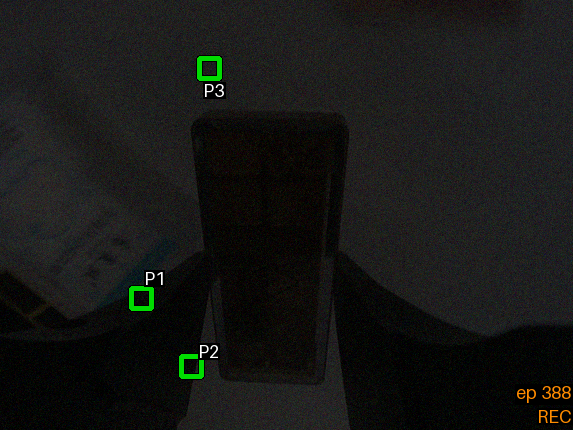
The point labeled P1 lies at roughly 9.2 cm from the camera.
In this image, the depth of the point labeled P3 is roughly 21.9 cm.
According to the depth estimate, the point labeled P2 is 11.8 cm from the camera.
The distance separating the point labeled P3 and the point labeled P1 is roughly 17.2 cm.
